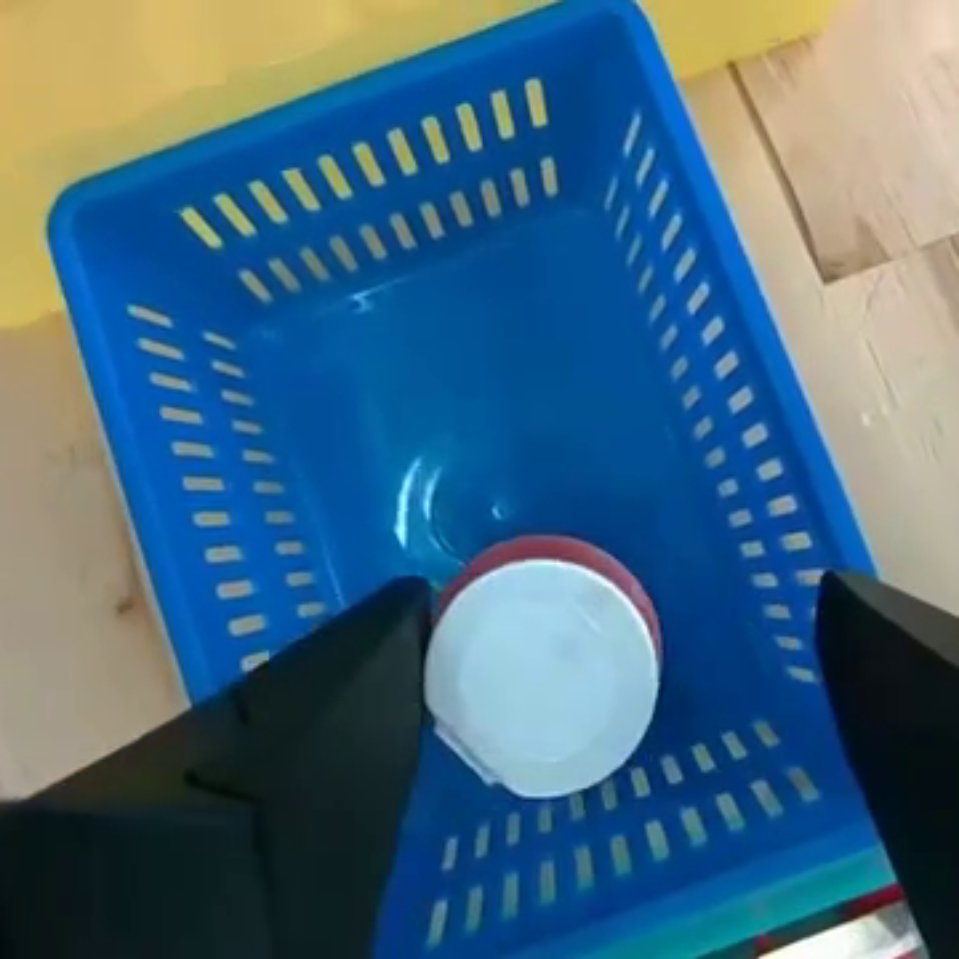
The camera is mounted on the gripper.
How far is the white cap at (544, 664) from where the fingertips are?
Answer:
0.016 m.
